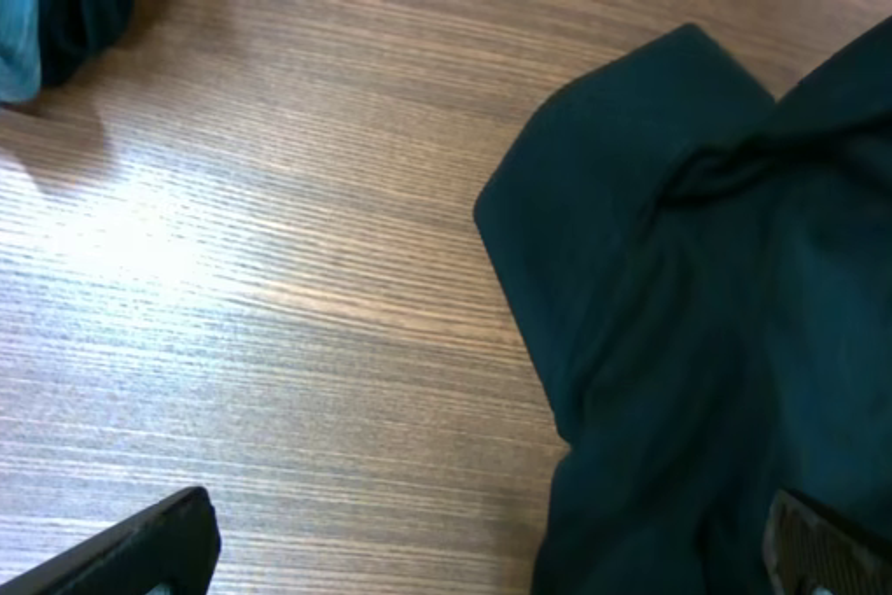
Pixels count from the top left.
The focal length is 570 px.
**Question:** Does the claw lie to the left of the black garment seen at x=65, y=37 here?
A) Yes
B) No
**Answer:** B) No

**Question:** Would a person carrying the dark soft knit garment seen at x=772, y=261 over to the black garment seen at x=65, y=37 have to move it toward the right or the left side of the photo?
A) left
B) right
**Answer:** A) left

**Question:** If the black garment seen at x=65, y=37 were slid to the dark soft knit garment seen at x=772, y=261, which way would it move in the image, down or up?
A) up
B) down
**Answer:** B) down

